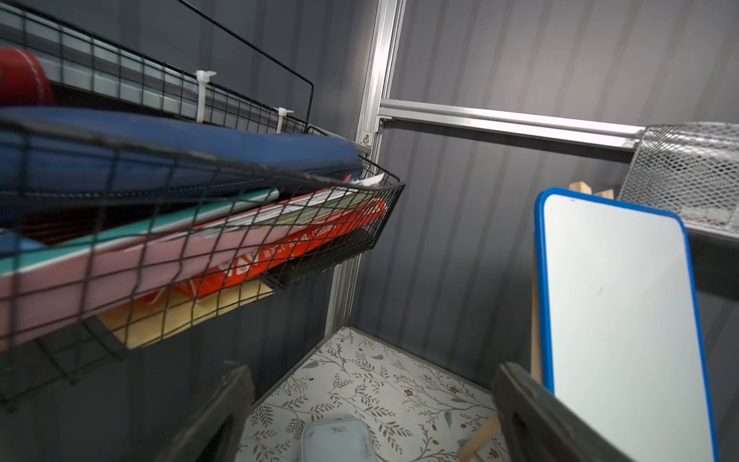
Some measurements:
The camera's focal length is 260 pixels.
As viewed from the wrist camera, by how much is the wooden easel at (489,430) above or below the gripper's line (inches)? 10.6 down
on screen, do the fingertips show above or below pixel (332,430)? above
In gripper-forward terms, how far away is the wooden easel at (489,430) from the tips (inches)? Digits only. 4.8
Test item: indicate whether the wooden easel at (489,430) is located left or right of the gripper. right
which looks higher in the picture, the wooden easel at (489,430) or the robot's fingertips the robot's fingertips
